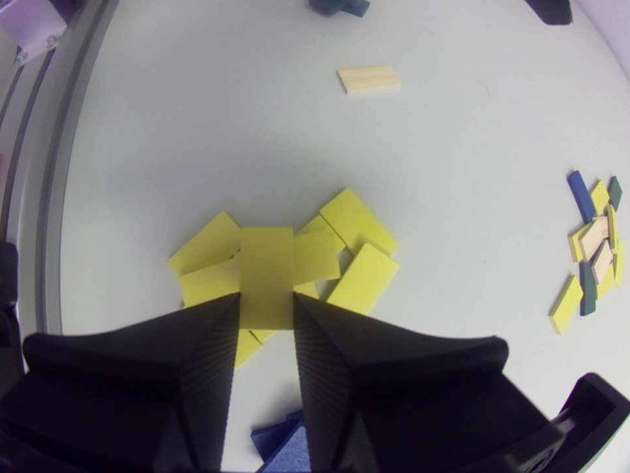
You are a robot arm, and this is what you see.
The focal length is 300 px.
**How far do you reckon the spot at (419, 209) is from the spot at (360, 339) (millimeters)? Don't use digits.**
One hundred twelve millimetres

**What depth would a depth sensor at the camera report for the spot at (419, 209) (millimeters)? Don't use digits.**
One hundred sixty-five millimetres

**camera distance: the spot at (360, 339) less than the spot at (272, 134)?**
Yes

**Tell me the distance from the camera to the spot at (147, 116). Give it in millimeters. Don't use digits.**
One hundred sixty-three millimetres

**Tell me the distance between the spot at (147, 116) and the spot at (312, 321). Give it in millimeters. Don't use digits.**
One hundred sixty-five millimetres

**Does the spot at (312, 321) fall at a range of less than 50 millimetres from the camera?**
No

